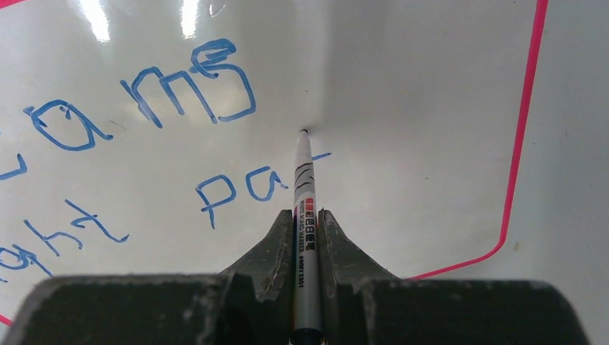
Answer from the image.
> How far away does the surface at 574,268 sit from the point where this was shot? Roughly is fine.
31 cm
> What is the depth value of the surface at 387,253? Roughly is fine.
28 cm
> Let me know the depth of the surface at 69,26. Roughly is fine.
15 cm
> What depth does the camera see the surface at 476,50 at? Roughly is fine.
18 cm
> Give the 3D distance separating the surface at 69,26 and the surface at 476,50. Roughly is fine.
20 cm
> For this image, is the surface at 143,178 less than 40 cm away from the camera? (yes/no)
Yes
